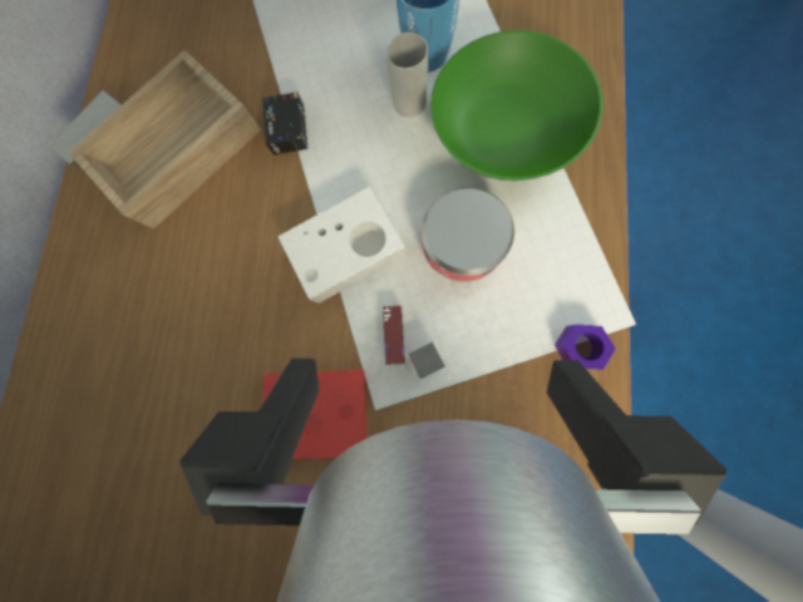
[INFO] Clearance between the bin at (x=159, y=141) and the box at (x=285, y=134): 1.3 cm
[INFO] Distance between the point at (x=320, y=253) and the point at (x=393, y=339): 10.6 cm
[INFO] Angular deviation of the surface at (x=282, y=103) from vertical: 90°
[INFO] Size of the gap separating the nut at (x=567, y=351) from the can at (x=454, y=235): 8.5 cm
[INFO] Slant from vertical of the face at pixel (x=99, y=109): 90°
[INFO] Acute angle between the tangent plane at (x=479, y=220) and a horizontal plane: 0°
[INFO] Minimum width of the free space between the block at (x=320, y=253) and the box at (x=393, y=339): 3.8 cm
